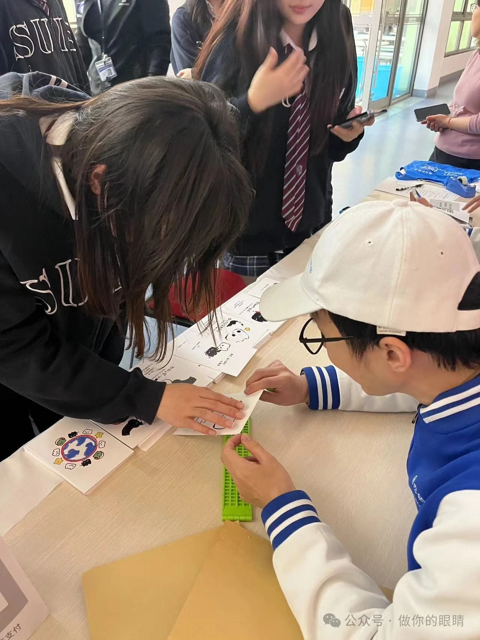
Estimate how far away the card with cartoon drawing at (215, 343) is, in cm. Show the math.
Opposite edges: (184, 331), (253, 356)
Actual size ≈ 16.7 cm
Size in the image = √((253 − 184)² + (356 − 331)²) = 73 px
Focal length ≈ 450 px
Depth = focal length × actual size / size in the image = 450 × 16.7 / 73 = 102.9 cm
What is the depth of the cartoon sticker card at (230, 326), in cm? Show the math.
Opposite edges: (199, 321), (265, 341)
Actual size ≈ 16.3 cm
Size in the image = √((265 − 199)² + (341 − 321)²) = 69 px
Depth = focal length × actual size / size in the image = 450 × 16.3 / 69 = 106.3 cm
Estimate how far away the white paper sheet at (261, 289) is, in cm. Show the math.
Opposite edges: (247, 293), (278, 281)
Actual size ≈ 9.2 cm
Size in the image = √((278 − 247)² + (293 − 281)²) = 33 px
Depth = focal length × actual size / size in the image = 450 × 9.2 / 33 = 125.5 cm
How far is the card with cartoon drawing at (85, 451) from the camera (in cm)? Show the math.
Opposite edges: (24, 447), (132, 453)
Actual size ≈ 18.4 cm
Size in the image = √((132 − 24)² + (453 − 447)²) = 108 px
Depth = focal length × actual size / size in the image = 450 × 18.4 / 108 = 76.7 cm
